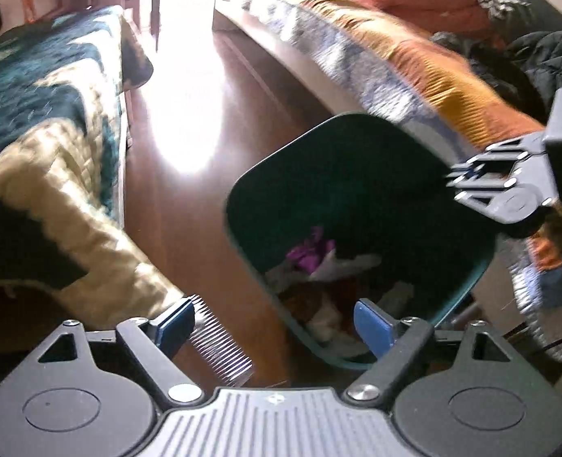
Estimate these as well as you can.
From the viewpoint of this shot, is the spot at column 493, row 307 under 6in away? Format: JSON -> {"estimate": false}
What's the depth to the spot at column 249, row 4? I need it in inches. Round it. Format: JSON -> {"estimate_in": 36}
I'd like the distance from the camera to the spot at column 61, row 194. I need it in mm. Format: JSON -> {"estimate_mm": 141}
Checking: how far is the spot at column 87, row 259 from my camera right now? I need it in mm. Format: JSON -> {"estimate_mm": 153}
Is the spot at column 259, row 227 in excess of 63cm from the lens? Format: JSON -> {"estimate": false}
